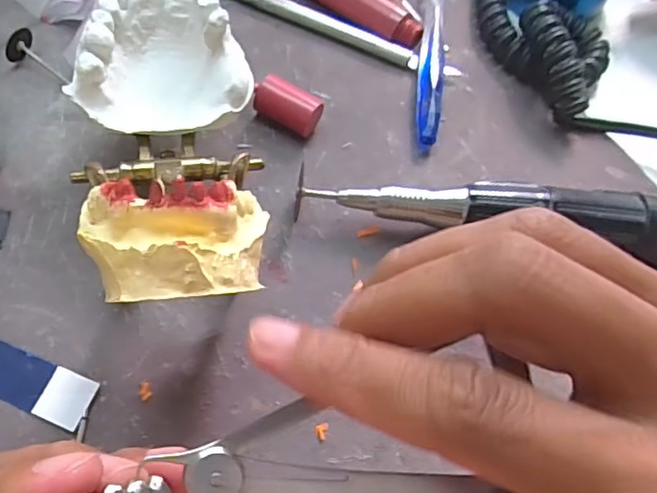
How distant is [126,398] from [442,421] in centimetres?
14.1

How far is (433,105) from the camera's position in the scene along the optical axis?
11.78 inches

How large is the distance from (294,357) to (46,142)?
20.3 cm

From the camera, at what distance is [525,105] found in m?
0.326

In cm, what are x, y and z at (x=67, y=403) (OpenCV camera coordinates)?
(-9.9, 5.9, 19.6)

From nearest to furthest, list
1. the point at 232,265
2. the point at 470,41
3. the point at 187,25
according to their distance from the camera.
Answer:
the point at 232,265 → the point at 187,25 → the point at 470,41

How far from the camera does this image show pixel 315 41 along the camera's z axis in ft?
1.064

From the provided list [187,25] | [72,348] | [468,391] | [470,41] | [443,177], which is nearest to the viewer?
[468,391]

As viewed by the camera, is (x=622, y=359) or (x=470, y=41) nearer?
(x=622, y=359)

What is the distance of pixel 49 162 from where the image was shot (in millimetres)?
254

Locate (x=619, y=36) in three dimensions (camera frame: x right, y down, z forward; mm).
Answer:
(150, -108, 366)

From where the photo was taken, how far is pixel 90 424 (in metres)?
0.196

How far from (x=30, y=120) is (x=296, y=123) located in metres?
0.127

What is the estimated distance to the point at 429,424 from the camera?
4.21 inches

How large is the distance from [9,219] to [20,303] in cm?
4.3

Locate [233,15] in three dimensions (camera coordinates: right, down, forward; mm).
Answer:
(-55, -122, 326)

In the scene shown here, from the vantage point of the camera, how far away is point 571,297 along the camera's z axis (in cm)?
11.0

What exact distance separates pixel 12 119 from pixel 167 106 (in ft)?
0.276

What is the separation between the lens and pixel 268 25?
0.327 meters

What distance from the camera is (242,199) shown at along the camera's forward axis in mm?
187

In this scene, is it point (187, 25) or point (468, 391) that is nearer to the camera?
point (468, 391)

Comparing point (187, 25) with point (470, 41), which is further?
point (470, 41)

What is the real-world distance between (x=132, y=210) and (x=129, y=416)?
0.087 m
